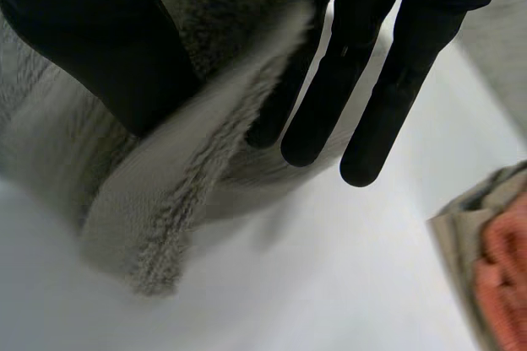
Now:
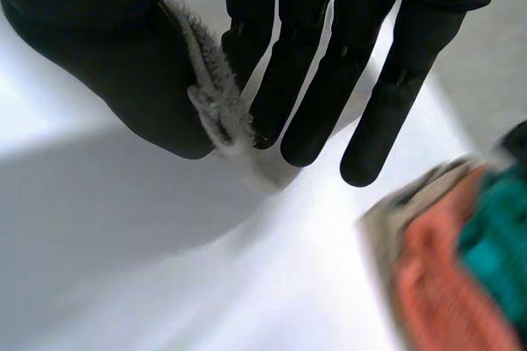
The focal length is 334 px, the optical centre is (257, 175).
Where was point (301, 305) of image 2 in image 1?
[385, 307]
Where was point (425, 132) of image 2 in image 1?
[481, 136]
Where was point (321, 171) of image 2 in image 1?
[389, 176]
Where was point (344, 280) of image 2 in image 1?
[422, 283]
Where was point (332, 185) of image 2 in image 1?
[401, 189]
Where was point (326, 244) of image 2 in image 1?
[402, 247]
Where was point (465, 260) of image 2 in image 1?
out of view
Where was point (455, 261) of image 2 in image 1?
out of view
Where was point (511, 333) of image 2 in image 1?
out of view
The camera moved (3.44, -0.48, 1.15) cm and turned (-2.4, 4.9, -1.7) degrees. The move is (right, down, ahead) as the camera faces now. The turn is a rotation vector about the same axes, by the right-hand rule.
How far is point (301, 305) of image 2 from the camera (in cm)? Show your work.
Same point in image 1: (385, 307)
Lens distortion: small
Corrected for the turn = (385, 307) rotated by (2.4, -4.9, 1.7) degrees = (348, 291)
Disparity in x = 348 - 301 = 47 px
Pixels from centre = 348 - 257 = 91 px
Depth = (focal length × move right - pixels from centre × move ahead) / disparity = (334 × 3.44 - 91 × 1.15) / 47 = (1148.96 - 104.65) / 47 = 1044.31 / 47 = 22.2 cm
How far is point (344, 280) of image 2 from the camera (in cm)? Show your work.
Same point in image 1: (422, 283)
Lens distortion: small
Corrected for the turn = (422, 283) rotated by (2.4, -4.9, 1.7) degrees = (383, 268)
Disparity in x = 383 - 344 = 39 px
Pixels from centre = 383 - 257 = 126 px
Depth = (focal length × move right - pixels from centre × move ahead) / disparity = (334 × 3.44 - 126 × 1.15) / 39 = (1148.96 - 144.9) / 39 = 1004.06 / 39 = 25.7 cm
